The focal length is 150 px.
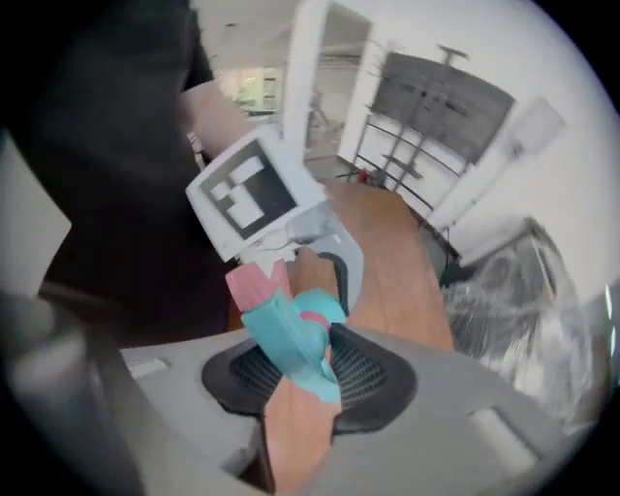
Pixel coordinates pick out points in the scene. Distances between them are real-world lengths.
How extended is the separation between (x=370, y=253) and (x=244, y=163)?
390 mm

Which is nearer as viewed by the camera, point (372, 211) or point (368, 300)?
point (368, 300)

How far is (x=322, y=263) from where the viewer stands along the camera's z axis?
37.5 centimetres

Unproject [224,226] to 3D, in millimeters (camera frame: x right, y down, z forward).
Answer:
(-75, -19, 113)

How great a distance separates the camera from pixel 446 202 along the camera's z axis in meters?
1.099

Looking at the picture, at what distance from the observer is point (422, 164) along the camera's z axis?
3.617 ft

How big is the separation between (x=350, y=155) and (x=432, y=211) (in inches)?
58.18

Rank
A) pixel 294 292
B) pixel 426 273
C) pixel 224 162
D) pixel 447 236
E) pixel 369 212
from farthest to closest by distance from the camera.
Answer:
1. pixel 447 236
2. pixel 369 212
3. pixel 426 273
4. pixel 294 292
5. pixel 224 162

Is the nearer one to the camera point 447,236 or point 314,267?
point 314,267

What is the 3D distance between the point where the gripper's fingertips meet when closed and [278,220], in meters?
0.079

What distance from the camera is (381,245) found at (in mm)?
429

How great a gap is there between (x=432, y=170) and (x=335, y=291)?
60.78 inches

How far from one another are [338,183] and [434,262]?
135.4 cm

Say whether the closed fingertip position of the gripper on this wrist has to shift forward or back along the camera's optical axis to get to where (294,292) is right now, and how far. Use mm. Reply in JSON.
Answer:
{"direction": "forward", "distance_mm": 220}

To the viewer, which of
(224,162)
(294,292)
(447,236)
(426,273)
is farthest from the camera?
(447,236)

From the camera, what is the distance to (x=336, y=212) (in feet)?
1.604

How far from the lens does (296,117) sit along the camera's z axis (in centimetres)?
142.4

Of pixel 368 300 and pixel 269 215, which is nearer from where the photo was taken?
pixel 269 215

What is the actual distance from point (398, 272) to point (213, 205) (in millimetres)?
440

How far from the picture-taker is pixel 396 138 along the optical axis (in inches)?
38.90

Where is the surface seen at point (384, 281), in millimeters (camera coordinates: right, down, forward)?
(191, 87, 362)

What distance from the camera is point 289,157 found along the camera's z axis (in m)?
0.099

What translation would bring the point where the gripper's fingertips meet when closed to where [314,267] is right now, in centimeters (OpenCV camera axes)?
(1.2, -0.5, 26.0)

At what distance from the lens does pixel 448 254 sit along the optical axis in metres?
1.274

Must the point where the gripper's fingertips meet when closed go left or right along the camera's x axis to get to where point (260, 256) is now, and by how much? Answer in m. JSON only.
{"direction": "left", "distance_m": 0.048}

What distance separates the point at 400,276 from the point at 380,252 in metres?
0.091

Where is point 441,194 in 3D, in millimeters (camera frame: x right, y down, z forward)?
(1236, -524, 1089)
